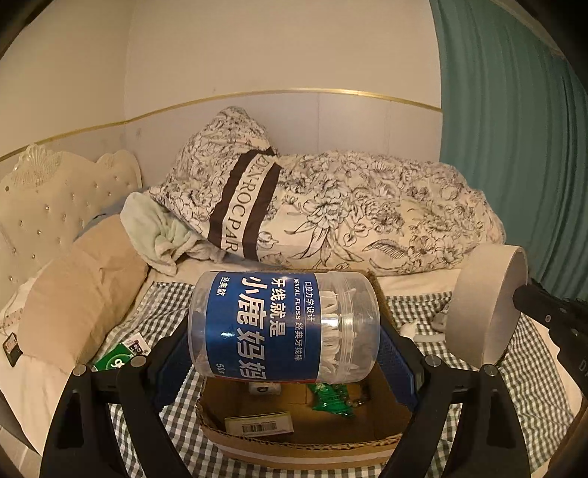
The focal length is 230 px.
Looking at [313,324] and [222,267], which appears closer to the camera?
[313,324]

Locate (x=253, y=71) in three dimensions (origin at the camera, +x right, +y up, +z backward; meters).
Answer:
(-0.214, 0.948, -1.033)

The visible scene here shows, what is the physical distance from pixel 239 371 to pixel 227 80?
1429 mm

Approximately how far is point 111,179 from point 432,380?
1.610 m

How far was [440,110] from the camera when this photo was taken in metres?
0.985

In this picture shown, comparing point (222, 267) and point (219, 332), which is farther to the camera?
point (222, 267)

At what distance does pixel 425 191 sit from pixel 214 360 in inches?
34.66

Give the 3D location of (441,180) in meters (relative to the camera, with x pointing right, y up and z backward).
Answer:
(0.574, 0.236, -0.748)

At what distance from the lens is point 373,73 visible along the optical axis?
96.6cm

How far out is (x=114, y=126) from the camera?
43.40 inches

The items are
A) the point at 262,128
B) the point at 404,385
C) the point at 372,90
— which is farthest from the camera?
the point at 372,90

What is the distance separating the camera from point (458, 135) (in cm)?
106.2

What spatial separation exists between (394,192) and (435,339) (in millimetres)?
523

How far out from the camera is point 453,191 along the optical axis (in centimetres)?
70.1

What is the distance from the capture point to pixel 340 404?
0.911 feet

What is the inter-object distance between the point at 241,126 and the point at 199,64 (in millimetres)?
728

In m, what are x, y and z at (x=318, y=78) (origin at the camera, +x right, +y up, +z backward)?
(0.143, 0.869, -1.023)

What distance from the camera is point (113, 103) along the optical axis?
3.361 ft

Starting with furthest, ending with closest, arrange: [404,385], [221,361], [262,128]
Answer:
1. [262,128]
2. [221,361]
3. [404,385]

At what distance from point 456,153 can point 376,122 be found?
0.581 meters

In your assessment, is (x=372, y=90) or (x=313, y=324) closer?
(x=313, y=324)

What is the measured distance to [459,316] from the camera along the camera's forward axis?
0.095 meters

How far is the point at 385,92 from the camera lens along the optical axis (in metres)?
1.008
